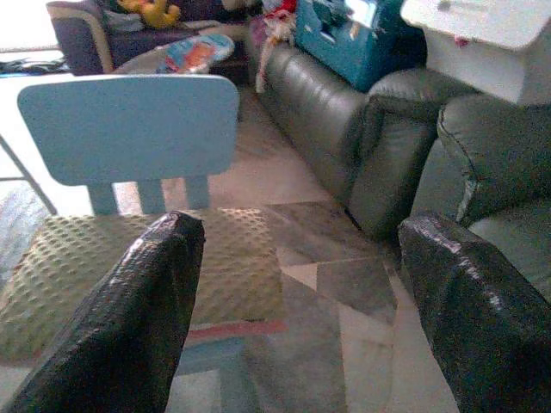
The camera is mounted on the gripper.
> Is pixel (375, 311) nearer the camera than pixel (200, 393) is?
no
> Is pixel (72, 276) nearer the camera than pixel (156, 397) is?
no
> Is pixel (317, 284) nearer the camera than pixel (474, 261) is?
no
> Let me know the depth of pixel (303, 275). Report lengths in inches.
42.9 inches
> Tell me the distance between pixel (474, 261) and pixel (156, 397). Report lengths in inches.
2.8 inches
